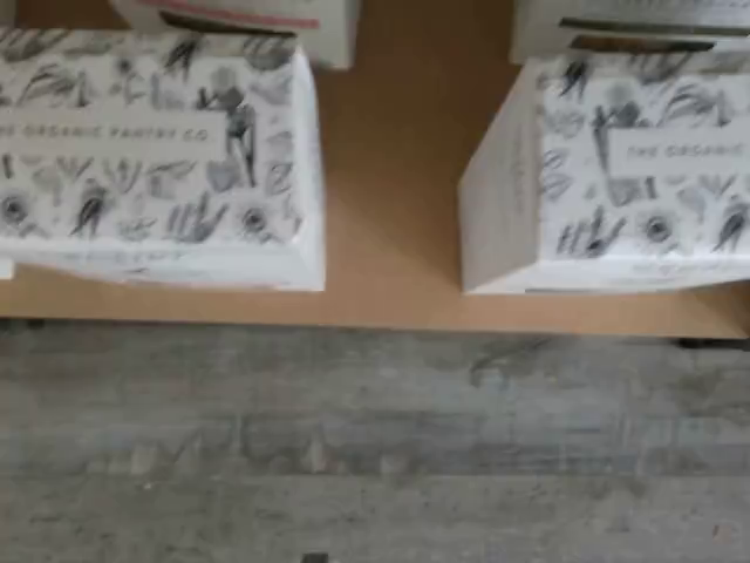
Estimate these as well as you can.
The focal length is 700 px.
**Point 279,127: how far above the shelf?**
0.187 m.

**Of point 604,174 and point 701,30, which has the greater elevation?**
Point 604,174.

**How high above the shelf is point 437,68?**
0.000 m.

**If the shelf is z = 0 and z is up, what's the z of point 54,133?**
0.185 m.

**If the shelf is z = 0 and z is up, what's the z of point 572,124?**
0.186 m.

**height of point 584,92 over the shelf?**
0.186 m.

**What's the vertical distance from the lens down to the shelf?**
0.397 m.

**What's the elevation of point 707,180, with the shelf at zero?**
0.186 m.

